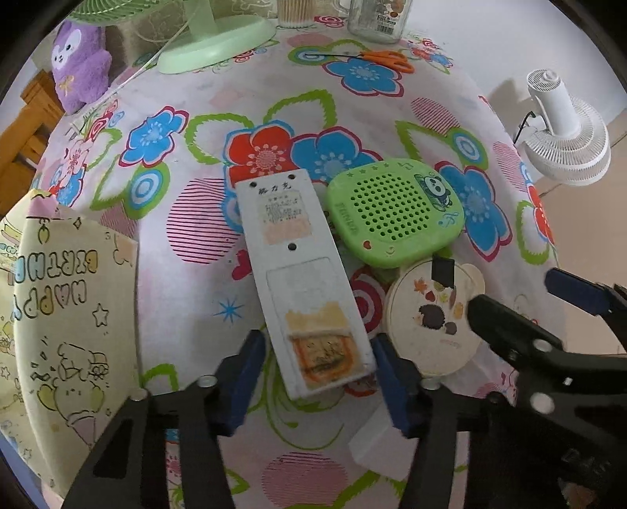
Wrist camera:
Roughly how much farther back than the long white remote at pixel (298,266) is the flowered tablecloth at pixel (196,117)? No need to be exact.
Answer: 5 cm.
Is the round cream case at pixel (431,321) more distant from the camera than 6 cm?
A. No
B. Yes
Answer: B.
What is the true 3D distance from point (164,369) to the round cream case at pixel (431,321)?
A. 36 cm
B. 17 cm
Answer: B.
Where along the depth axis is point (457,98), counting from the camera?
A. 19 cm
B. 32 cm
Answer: A.
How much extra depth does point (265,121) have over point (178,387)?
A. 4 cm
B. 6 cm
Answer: A.
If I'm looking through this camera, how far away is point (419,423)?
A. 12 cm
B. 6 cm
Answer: B.
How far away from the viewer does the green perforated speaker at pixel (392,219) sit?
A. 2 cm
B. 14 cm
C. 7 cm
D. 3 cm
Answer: B.
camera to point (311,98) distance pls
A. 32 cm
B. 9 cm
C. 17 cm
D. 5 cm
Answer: C.
